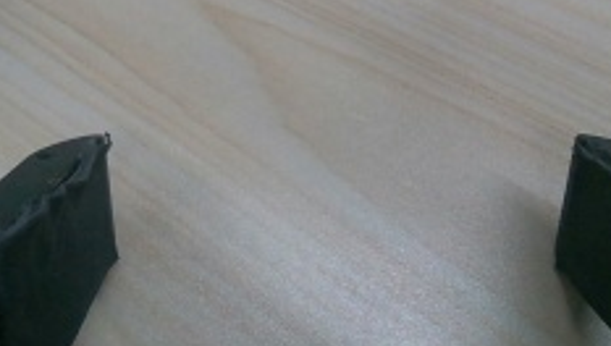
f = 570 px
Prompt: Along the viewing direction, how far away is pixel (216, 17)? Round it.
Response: 0.13 m

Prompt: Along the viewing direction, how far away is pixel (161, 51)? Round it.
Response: 0.12 m

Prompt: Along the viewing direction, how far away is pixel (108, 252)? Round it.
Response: 0.10 m

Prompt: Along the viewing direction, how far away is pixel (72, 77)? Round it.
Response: 0.12 m

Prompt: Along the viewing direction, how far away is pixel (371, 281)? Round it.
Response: 0.11 m

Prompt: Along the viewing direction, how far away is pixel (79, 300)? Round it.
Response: 0.08 m

